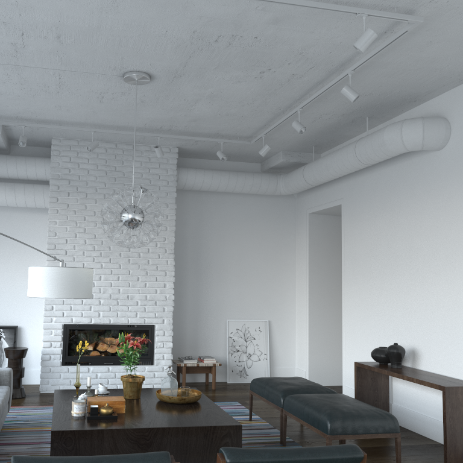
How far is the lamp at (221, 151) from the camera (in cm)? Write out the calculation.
Edges: (220, 142), (225, 161)
Actual span ≈ 23.9 cm
Apparent span = √((225 - 220)² + (161 - 142)²) = 20 px
Focal length ≈ 530 px
Depth = focal length · actual span / apparent span = 530 · 23.9 / 20 = 633.4 cm
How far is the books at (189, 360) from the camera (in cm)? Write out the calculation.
Edges: (178, 360), (197, 360)
Actual span ≈ 24.9 cm
Apparent span = 197 - 178 = 19 px
Depth = focal length · actual span / apparent span = 530 · 24.9 / 19 = 694.6 cm
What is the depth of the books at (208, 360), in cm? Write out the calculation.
Edges: (197, 360), (216, 360)
Actual span ≈ 25.3 cm
Apparent span = 216 - 197 = 19 px
Depth = focal length · actual span / apparent span = 530 · 25.3 / 19 = 705.7 cm
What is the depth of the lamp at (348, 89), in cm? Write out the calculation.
Edges: (348, 73), (355, 100)
Actual span ≈ 23.4 cm
Apparent span = √((355 - 348)² + (100 - 73)²) = 28 px
Depth = focal length · actual span / apparent span = 530 · 23.4 / 28 = 442.9 cm
